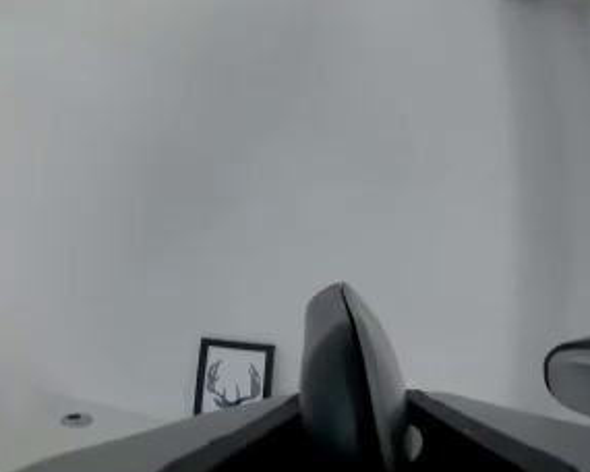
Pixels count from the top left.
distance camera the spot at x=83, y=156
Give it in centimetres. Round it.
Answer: 71
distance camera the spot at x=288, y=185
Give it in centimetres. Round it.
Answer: 65
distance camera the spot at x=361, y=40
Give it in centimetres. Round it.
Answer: 67
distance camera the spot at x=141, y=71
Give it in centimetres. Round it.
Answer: 72
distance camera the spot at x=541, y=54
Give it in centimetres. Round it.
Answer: 61
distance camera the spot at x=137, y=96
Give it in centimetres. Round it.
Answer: 71
